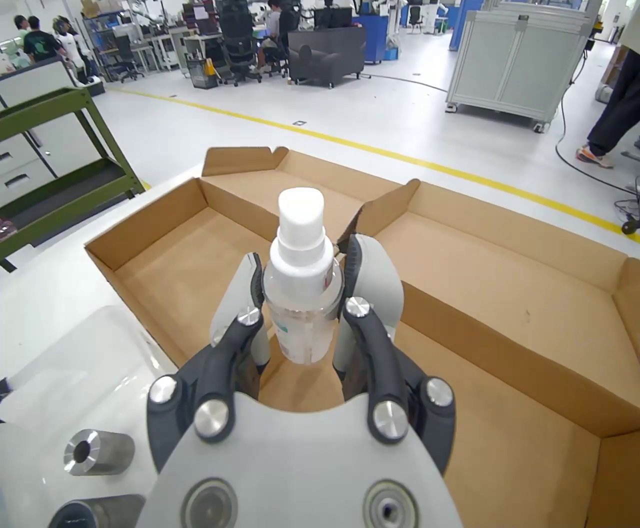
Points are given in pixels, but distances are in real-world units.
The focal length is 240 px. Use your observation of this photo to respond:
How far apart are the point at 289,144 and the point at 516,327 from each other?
2040 mm

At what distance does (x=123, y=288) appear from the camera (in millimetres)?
333

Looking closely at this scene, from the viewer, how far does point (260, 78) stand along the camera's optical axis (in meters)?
3.568

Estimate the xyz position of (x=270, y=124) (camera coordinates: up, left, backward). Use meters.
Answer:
(1.245, 0.412, -2.293)

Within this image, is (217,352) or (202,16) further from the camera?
(202,16)

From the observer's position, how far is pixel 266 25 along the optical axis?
11.060 ft

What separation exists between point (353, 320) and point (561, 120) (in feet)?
10.471

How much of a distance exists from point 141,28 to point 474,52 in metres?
5.476

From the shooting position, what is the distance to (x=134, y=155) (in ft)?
6.877

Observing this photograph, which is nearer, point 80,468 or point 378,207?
point 80,468

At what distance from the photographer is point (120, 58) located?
3.997 m

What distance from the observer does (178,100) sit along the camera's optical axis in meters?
3.190

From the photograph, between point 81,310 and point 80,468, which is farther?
point 81,310

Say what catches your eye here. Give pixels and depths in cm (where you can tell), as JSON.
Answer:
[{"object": "clear spray bottle", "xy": [300, 295]}, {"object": "metal sleeve", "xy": [98, 451], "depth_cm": 18.9}]

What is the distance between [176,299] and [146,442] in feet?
0.555

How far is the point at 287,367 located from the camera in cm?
27.0

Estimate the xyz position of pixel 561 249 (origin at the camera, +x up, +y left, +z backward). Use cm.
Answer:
(0.5, -35.4, -31.4)

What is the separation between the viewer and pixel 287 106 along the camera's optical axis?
2.617 metres
